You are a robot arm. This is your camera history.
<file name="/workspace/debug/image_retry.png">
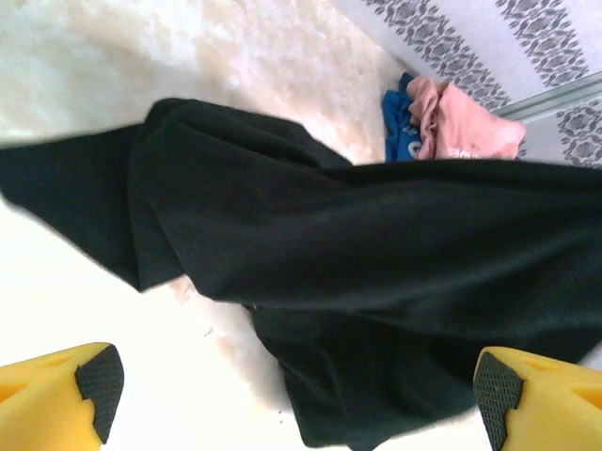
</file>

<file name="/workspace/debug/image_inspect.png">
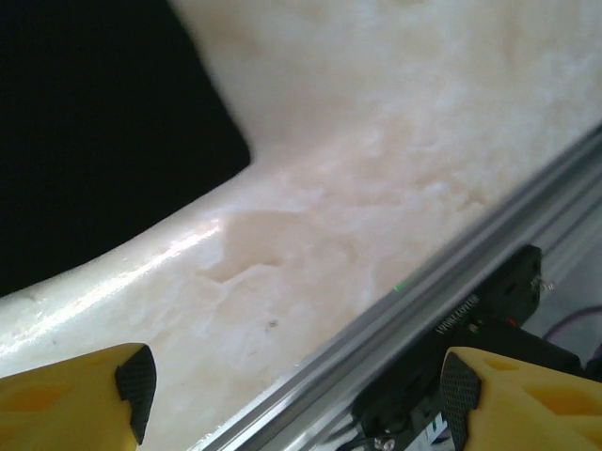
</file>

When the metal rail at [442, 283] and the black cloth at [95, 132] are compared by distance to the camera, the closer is the black cloth.
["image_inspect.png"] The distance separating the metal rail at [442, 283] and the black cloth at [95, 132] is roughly two hundred twenty-nine millimetres.
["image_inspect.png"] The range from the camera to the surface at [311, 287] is one hundred seventy-seven millimetres.
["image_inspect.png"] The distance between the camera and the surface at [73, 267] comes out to one hundred sixteen millimetres.
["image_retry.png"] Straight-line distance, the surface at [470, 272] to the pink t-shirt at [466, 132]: four hundred seventy-eight millimetres.
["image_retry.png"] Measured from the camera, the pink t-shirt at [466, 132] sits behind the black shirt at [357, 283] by three hundred eighty-five millimetres.
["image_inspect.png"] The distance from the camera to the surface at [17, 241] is one hundred six millimetres.
